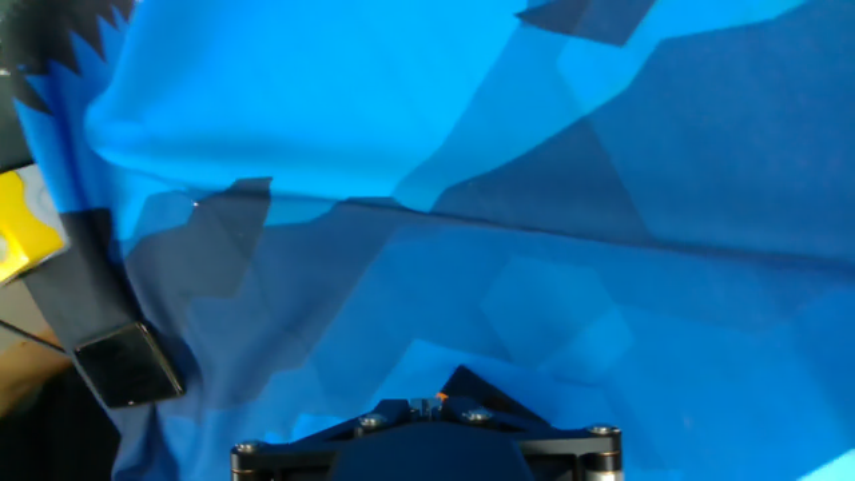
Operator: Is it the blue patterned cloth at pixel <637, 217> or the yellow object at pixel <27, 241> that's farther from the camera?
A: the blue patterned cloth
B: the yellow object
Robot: B
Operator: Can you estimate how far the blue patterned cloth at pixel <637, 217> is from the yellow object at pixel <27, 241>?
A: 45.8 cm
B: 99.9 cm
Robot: A
